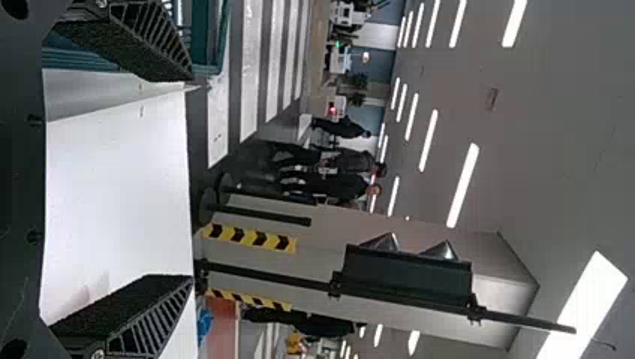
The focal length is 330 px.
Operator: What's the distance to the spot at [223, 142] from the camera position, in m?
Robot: Approximately 2.885 meters.
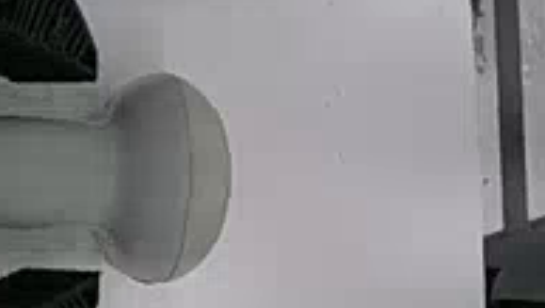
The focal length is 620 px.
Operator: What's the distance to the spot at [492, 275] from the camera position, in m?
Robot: Approximately 2.496 meters.
